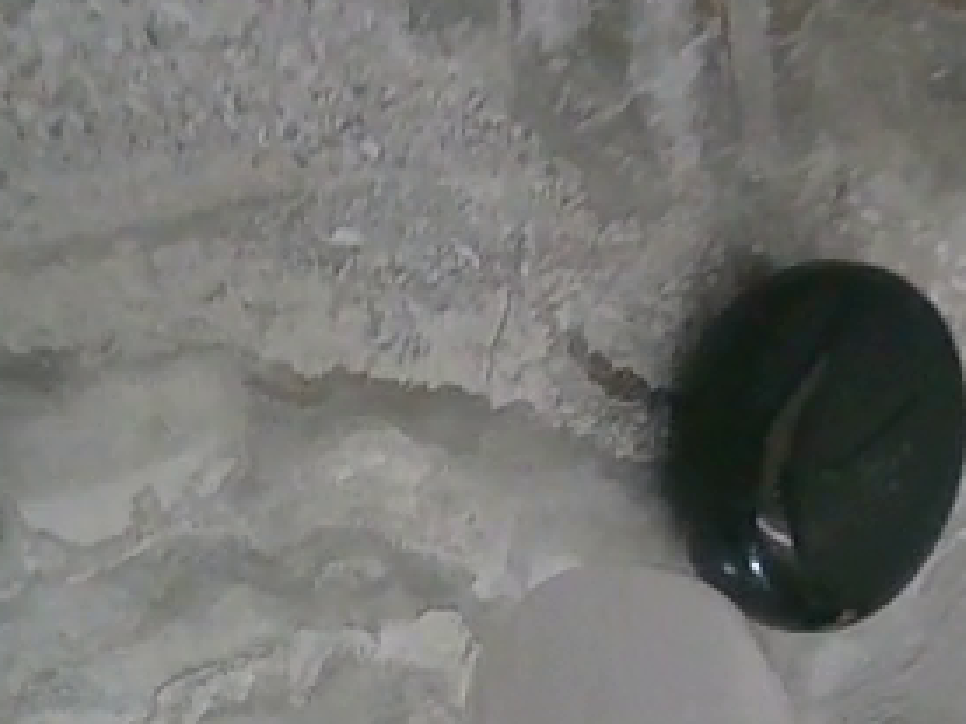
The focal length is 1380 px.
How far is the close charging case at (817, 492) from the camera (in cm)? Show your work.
True span ≈ 4.8 cm
Opposite edges: (817, 264), (817, 627)
Span in the image = 627 − 264 = 363 px
Distance = focal length × true span ÷ span in the image = 1380 × 4.8 ÷ 363 = 18.2 cm
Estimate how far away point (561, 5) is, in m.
0.157
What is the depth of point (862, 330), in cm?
17.9
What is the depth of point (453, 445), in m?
0.161
